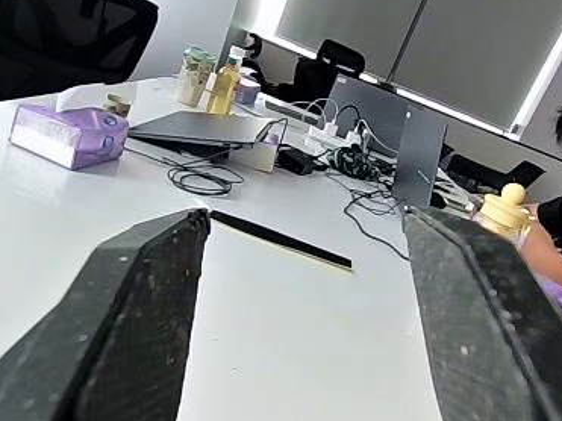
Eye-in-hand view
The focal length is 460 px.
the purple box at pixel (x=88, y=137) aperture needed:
7cm
